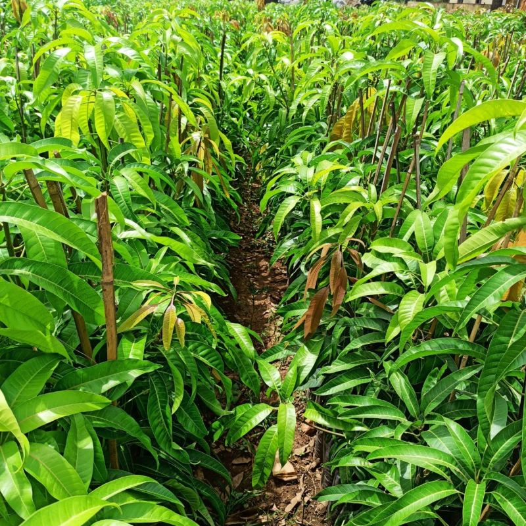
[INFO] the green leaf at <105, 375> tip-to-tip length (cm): 19
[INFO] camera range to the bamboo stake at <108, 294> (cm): 130
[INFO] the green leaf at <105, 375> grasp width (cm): 5
